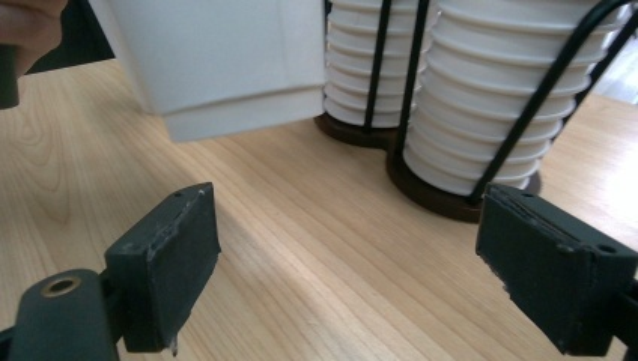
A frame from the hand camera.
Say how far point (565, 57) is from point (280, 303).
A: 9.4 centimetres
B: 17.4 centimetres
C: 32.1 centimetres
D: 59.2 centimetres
B: 17.4 centimetres
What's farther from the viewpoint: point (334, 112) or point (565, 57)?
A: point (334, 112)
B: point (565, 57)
A: point (334, 112)
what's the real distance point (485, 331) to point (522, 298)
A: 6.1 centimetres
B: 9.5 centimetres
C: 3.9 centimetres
B: 9.5 centimetres
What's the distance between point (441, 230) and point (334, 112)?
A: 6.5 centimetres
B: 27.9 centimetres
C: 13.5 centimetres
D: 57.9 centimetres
C: 13.5 centimetres
